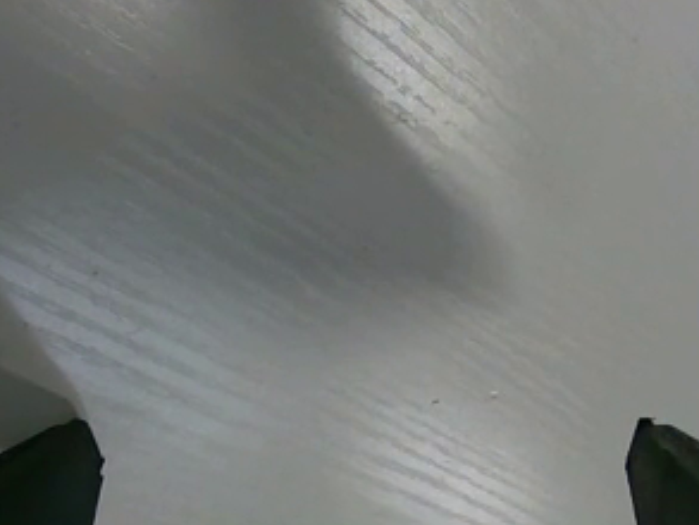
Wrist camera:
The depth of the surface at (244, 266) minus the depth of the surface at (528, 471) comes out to -6 centimeters.
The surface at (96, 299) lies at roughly 14 centimeters from the camera.
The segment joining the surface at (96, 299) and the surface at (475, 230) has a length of 6 centimeters.
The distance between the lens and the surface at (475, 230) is 16 centimeters.
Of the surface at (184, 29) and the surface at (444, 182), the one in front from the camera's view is the surface at (184, 29).
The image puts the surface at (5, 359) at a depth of 14 centimeters.
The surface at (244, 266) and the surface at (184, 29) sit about 4 centimeters from each other.
